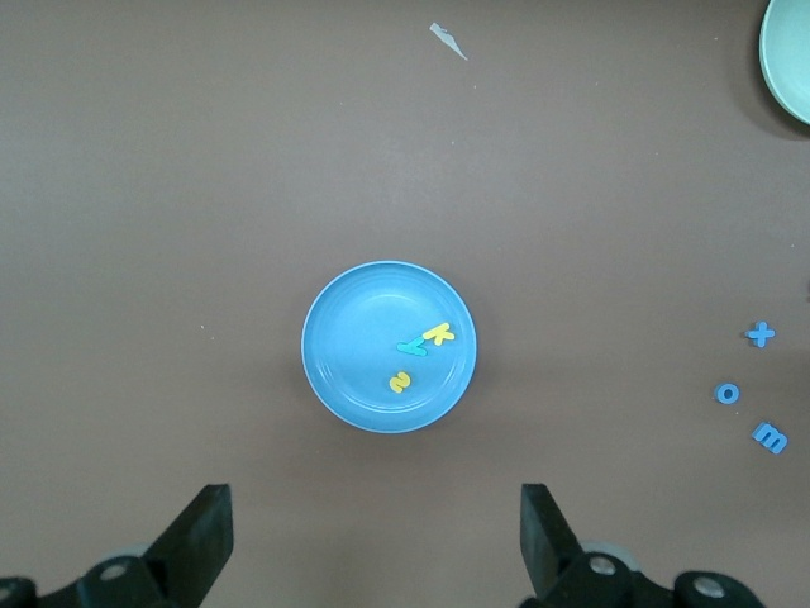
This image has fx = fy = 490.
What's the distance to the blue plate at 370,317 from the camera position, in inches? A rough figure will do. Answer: 22 in
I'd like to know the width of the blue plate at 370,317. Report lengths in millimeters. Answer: 197 mm
